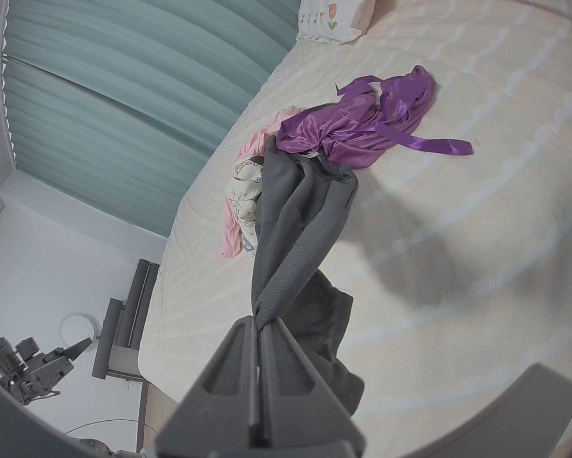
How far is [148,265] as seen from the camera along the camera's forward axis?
2.396 meters

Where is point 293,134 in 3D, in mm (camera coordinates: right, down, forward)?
(18, -174, 356)

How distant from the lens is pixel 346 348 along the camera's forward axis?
0.218m

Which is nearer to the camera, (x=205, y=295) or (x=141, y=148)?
(x=205, y=295)

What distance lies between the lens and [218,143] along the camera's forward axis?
5.394 ft

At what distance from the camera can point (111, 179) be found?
5.726ft

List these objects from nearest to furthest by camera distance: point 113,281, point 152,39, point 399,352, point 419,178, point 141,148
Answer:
point 399,352 → point 419,178 → point 152,39 → point 141,148 → point 113,281

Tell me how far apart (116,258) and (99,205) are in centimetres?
79.2

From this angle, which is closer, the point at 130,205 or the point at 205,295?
the point at 205,295

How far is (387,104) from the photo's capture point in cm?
24.3

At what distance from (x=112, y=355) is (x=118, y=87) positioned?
294.3cm

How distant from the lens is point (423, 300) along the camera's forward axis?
180mm

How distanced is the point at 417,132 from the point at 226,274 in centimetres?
49.3

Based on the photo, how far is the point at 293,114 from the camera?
43.9 cm

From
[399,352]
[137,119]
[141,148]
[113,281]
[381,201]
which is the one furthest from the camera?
[113,281]

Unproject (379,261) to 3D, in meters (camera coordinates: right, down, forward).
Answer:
(0.111, 0.039, 0.233)

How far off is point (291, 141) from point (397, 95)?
197 millimetres

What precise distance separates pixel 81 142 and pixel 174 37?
148.7 cm

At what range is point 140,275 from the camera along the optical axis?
2265 mm

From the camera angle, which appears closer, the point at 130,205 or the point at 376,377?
the point at 376,377

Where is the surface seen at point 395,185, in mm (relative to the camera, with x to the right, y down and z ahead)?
(143, -53, 247)

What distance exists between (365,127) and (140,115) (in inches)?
73.38

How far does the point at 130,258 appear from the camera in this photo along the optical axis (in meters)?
2.300
